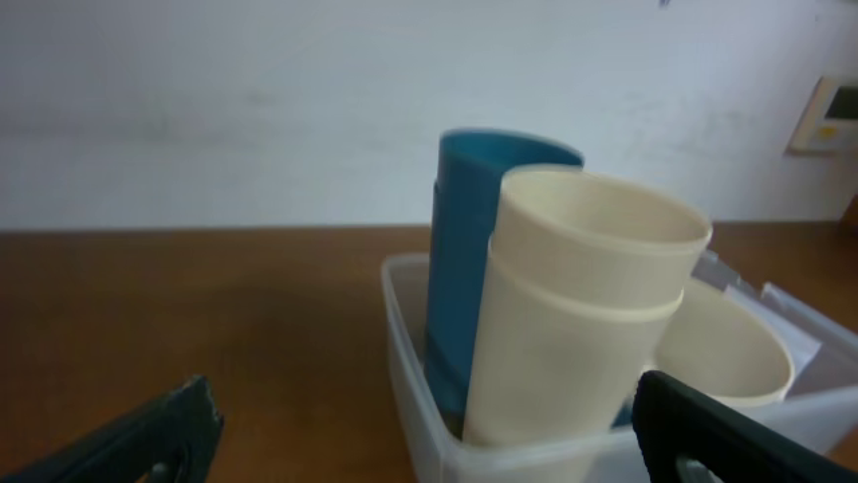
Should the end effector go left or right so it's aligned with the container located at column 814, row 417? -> Right, that's it.
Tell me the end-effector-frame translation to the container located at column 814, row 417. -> Go 0.231 m right, 0.136 m down and 0.116 m forward.
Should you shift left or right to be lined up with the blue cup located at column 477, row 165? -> My answer: right.
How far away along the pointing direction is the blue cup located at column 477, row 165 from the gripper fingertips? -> 0.166 m forward.
